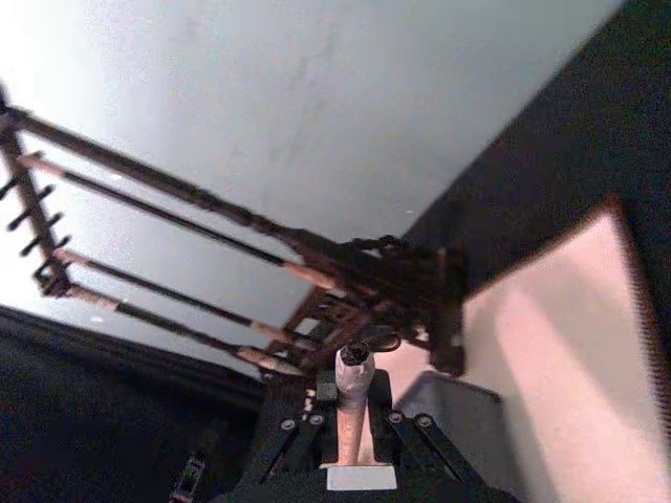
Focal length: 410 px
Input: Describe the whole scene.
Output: A tilted view shows a dark rack-like frame with long parallel bars, some with lighter ends, against a pale grey surface. A pale pinkish-white surface lies to the right, with dark areas around the edges. At the bottom, dark gripper parts with screws surround a whitish, rod-like object.
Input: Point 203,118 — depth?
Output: 42.8 cm
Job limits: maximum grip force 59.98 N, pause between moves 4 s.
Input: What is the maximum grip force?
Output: 59.98 N
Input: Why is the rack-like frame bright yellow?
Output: It isn't yellow; it's dark brown or black.
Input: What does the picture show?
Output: It shows a tilted, blurry view of a dark barred frame beside a pale surface, with dark gripper parts and a whitish rod-like object at the bottom.
